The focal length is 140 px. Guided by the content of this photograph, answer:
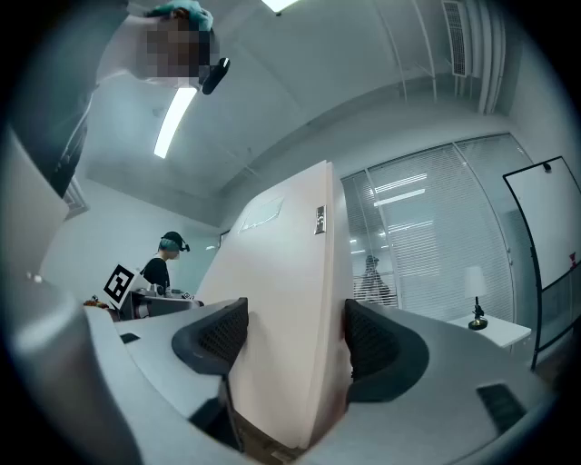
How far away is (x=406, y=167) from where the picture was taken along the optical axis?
106.3 centimetres

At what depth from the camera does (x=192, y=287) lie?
230.8 cm

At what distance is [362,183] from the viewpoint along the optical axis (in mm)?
1325

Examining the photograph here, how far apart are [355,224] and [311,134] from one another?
1748 mm

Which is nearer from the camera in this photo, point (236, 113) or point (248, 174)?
point (236, 113)

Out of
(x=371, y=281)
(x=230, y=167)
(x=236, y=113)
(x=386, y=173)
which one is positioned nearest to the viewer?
(x=371, y=281)

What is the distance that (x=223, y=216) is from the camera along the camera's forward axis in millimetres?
3123

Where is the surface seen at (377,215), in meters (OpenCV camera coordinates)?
(0.790, -0.157, 1.150)

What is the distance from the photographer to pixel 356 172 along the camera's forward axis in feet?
4.476

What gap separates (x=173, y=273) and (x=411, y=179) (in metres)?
3.899

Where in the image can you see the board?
(285,299)

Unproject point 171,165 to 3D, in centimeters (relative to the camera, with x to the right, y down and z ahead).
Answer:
(-257.2, -142.5, 218.2)

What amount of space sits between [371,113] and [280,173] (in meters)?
1.689

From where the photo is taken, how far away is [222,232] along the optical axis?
2.928 meters

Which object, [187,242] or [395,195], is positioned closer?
[395,195]

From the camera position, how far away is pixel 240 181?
2.993 m

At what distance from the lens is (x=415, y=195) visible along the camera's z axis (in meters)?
0.962

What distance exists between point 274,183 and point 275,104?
119.7cm
